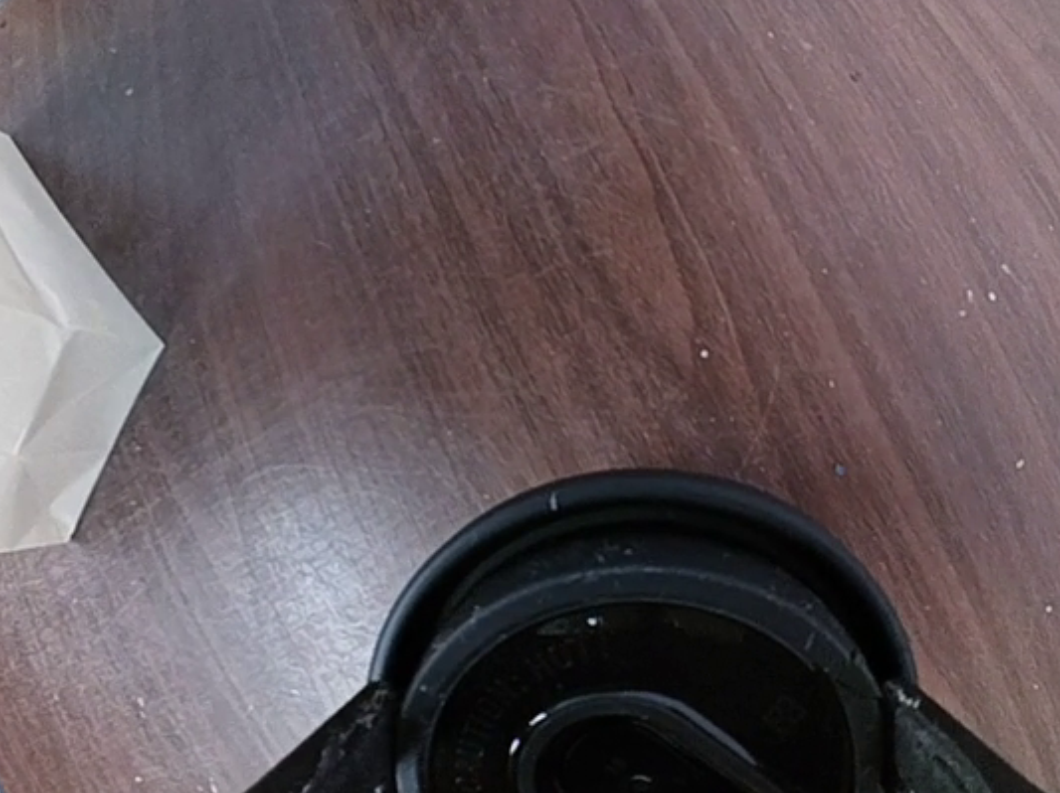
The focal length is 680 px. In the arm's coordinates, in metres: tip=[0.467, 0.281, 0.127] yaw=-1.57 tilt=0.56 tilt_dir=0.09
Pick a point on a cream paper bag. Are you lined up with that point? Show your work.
Cream paper bag: at (70, 352)
Where the gripper would land: (637, 728)
Offset right in the picture ≈ -0.199 m
Offset up in the picture ≈ 0.075 m
Picture right, in the arm's axes = (cos(yaw), sin(yaw)) = (cos(-1.57), sin(-1.57)) = (0.001, -1.000)
Picture up, in the arm's axes = (-sin(yaw), cos(yaw)) = (1.000, 0.001)
Move = offset right * picture right + offset up * picture up = -0.199 * (0.001, -1.000) + 0.075 * (1.000, 0.001) = (0.075, 0.199) m
Target = tip + move = (0.467, 0.281) + (0.075, 0.199) = (0.542, 0.480) m
Distance to move = sqrt(0.075^2 + 0.199^2) = 0.213 m
Lined up (within 0.02 m)? 0.213 >= 0.02, so no
